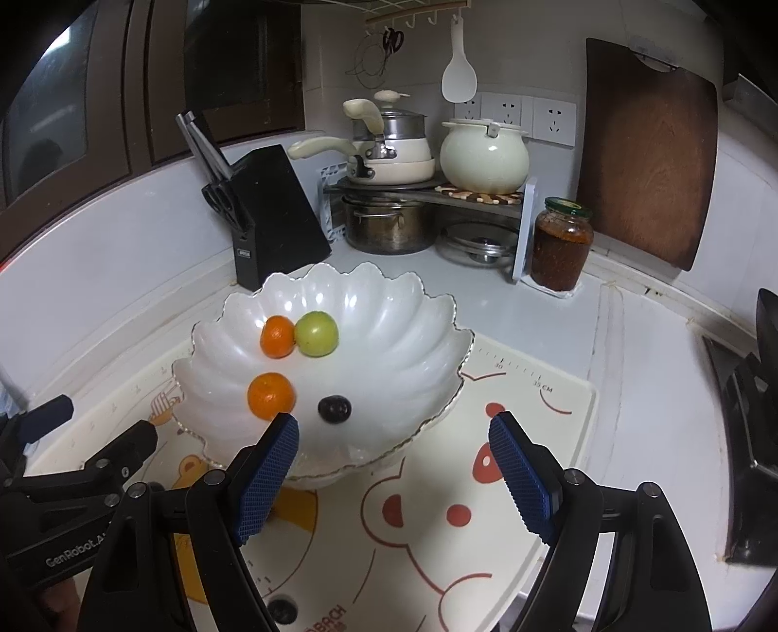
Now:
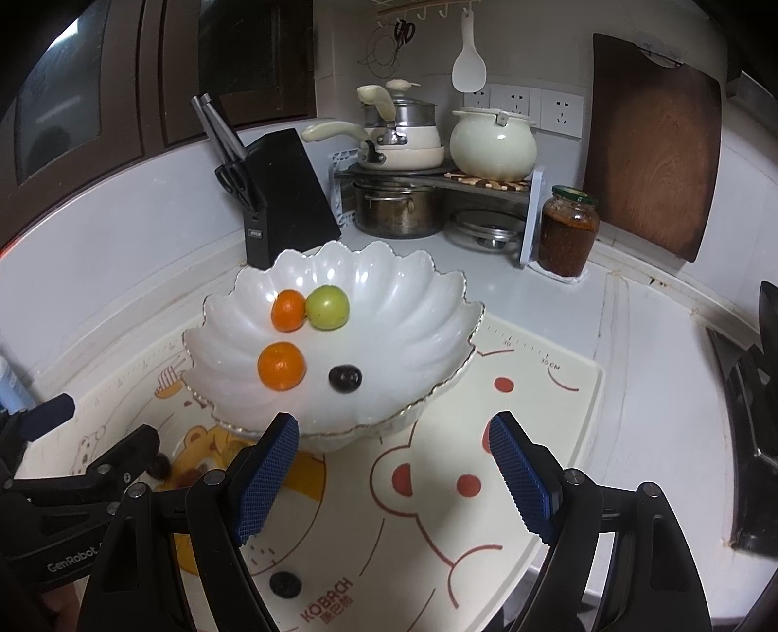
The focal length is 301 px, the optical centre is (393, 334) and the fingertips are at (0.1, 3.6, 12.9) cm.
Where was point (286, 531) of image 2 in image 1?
[280, 560]
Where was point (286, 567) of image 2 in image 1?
[282, 595]
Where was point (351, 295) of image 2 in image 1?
[340, 320]
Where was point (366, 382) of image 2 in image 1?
[356, 413]
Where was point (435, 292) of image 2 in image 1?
[425, 316]
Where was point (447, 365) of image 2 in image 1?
[436, 396]
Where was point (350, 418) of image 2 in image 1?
[339, 450]
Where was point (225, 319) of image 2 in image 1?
[214, 347]
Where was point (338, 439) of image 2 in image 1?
[325, 479]
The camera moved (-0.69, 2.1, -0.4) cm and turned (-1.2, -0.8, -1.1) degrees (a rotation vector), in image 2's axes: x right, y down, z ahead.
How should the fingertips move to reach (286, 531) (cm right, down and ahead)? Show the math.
Same point in image 1: (280, 560)
Lens distortion: too large to triangulate
Depth ≈ 17.4 cm
Right of the camera ≈ -7.8 cm
Down from the camera ≈ 14.3 cm
From the fingertips = (right, down, depth) - fingertips = (-7.8, 14.3, 17.4) - (0.1, 3.6, 12.9) = (-7.9, 10.7, 4.5) cm
Between the fingers? no
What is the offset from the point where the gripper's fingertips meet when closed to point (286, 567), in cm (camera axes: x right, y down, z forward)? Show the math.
Same point in image 1: (282, 595)
Lens distortion: too large to triangulate
Depth ≈ 15.2 cm
Right of the camera ≈ -7.5 cm
Down from the camera ≈ 16.2 cm
From the fingertips = (right, down, depth) - fingertips = (-7.5, 16.2, 15.2) - (0.1, 3.6, 12.9) = (-7.6, 12.6, 2.3) cm
Between the fingers? no
